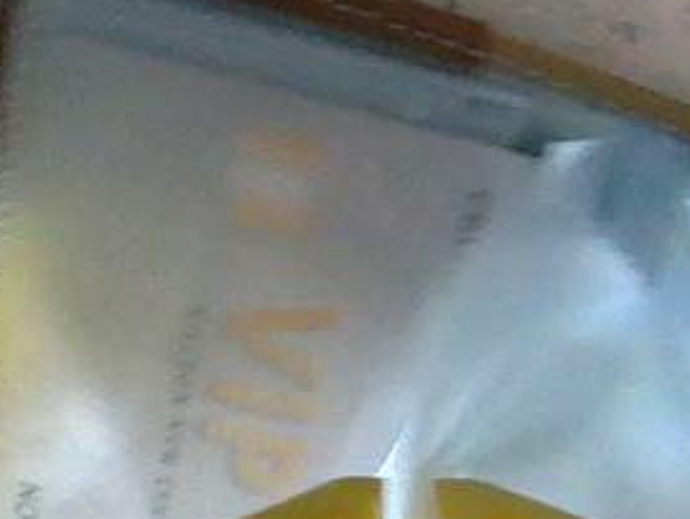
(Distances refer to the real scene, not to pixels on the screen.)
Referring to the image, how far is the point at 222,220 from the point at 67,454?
0.04 meters

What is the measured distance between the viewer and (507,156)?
11.4 cm

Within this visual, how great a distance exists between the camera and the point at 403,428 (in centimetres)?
12.8

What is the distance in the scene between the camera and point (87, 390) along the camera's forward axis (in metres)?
0.13

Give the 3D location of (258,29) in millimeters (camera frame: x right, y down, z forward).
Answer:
(-10, -27, 114)

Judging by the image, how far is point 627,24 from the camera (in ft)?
0.37

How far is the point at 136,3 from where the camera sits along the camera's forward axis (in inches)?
4.46

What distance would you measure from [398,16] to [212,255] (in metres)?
0.04

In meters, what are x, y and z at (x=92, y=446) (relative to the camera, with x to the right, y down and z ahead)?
(-0.032, 0.024, 0.133)

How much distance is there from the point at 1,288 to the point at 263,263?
3.4cm

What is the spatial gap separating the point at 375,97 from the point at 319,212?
1.5 cm

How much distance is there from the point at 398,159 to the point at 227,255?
24 mm

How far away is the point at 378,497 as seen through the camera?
3.44 inches

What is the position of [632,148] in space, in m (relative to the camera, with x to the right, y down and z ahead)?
(0.033, -0.013, 0.113)

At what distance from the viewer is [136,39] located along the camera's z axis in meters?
0.12

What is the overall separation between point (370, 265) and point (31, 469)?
0.05 m

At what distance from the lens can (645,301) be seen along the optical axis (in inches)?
4.62

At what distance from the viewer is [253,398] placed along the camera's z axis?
129 millimetres
